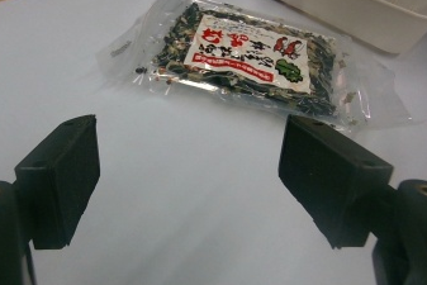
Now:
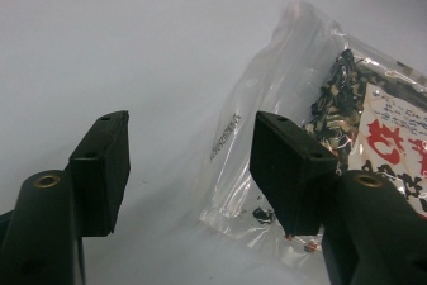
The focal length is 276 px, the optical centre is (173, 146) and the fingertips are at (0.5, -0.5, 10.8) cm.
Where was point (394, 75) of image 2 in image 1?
[222, 9]
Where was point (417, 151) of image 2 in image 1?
[230, 37]
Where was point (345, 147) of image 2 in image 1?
[188, 41]
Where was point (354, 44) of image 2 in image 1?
out of view
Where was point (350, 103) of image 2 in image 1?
[192, 23]
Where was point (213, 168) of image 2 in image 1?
[114, 60]
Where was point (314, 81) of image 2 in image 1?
[172, 17]
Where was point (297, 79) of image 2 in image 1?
[161, 17]
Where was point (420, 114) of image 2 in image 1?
[235, 23]
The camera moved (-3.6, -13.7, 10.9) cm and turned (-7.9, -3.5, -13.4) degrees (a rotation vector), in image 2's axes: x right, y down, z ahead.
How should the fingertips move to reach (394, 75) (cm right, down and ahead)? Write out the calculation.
Same point in image 1: (222, 9)
Lens distortion: small
With the camera's turn undone = (222, 9) rotated by (7.9, 3.5, 13.4) degrees = (283, -26)
Parallax in x = 283 - 394 = -111 px
Pixels from centre = 283 - 173 = 110 px
Depth = (focal length × move right - pixels from centre × move ahead) / parallax = (276 × (-3.6) - 110 × 10.9) / (-111) = (-993.6 - 1199) / (-111) = -2192.6 / (-111) = 19.8 cm
Right of the camera ≈ 16.1 cm
Down from the camera ≈ -5.1 cm
From the fingertips = (right, down, depth) - fingertips = (16.1, -5.1, 19.8) - (0.5, -0.5, 10.8) = (15.6, -4.6, 9.0) cm
Between the fingers? no
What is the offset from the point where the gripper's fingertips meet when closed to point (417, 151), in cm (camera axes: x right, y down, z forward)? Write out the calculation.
Same point in image 1: (230, 37)
Lens distortion: small
With the camera's turn undone = (230, 37) rotated by (7.9, 3.5, 13.4) degrees = (283, 8)
Parallax in y = 8 - 151 = -143 px
Pixels from centre = 8 - 146 = -138 px
Depth = (focal length × move down - pixels from centre × move ahead) / parallax = (276 × (-13.7) - (-138) × 10.9) / (-143) = (-3781.2 - (-1504.2)) / (-143) = -2277 / (-143) = 15.9 cm
Right of the camera = (x - centre x) × depth / focal length = (417 - 173) × 15.9 / 276 = 14.1 cm
Down from the camera = (y - centre y) × depth / focal length = (151 - 146) × 15.9 / 276 = 0.3 cm
From the fingertips = (right, down, depth) - fingertips = (14.1, 0.3, 15.9) - (0.5, -0.5, 10.8) = (13.6, 0.8, 5.1) cm
Between the fingers? no
